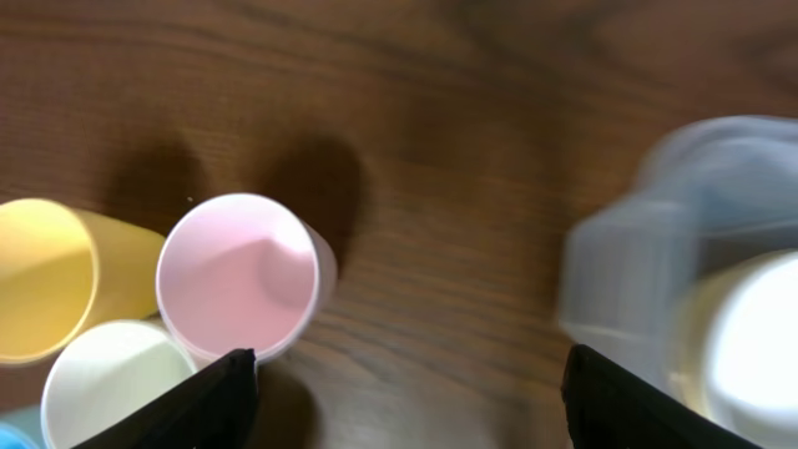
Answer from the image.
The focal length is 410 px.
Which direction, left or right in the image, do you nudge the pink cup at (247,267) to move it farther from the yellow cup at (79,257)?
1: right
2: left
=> 1
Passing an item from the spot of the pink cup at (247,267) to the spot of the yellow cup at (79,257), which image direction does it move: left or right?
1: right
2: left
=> 2
